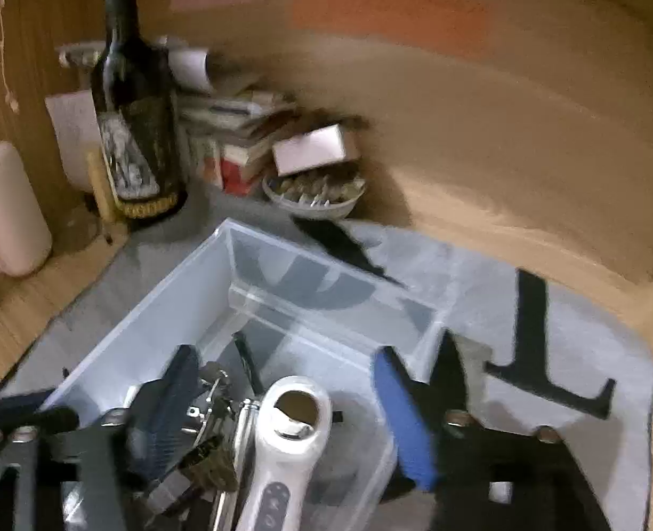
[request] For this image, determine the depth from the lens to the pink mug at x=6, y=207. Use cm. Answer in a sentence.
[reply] The distance from the camera to the pink mug at x=6, y=207 is 21.5 cm.
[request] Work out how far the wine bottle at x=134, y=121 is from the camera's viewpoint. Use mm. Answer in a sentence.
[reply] The range from the camera to the wine bottle at x=134, y=121 is 222 mm.
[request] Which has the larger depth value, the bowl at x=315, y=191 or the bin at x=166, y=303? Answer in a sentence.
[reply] Looking at the bowl at x=315, y=191 and the bin at x=166, y=303, the one further back is the bowl.
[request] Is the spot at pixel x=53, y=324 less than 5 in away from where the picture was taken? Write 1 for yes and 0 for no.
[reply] 0
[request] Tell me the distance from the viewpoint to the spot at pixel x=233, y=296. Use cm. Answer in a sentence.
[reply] The distance from the camera to the spot at pixel x=233, y=296 is 26.3 cm.
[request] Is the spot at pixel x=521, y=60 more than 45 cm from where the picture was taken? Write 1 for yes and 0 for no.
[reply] 0
